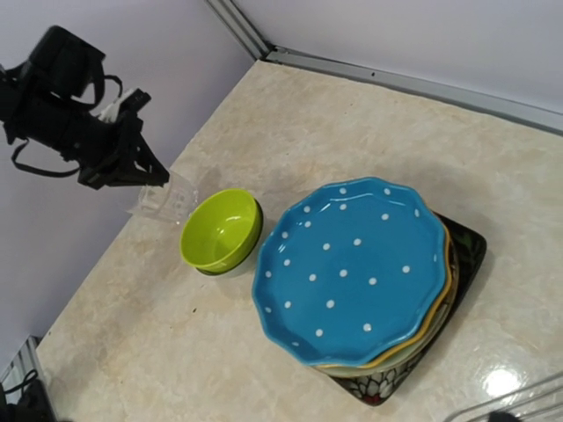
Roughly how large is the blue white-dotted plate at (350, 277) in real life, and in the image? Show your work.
Physical size ≈ 19.3 cm
Edge pixels: (295, 355), (407, 187)
Apparent size = √((407 - 295)² + (355 - 187)²) = 202 px
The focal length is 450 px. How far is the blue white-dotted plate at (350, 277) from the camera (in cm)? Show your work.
Distance from the camera = focal length · physical size / apparent size = 450 · 19.3 / 202 = 43.0 cm
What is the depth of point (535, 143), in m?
0.441
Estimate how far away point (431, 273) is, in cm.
38.3
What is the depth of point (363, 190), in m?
0.464
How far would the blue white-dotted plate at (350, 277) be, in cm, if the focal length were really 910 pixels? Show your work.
Distance from the camera = focal length · physical size / apparent size = 910 · 19.3 / 202 = 86.9 cm
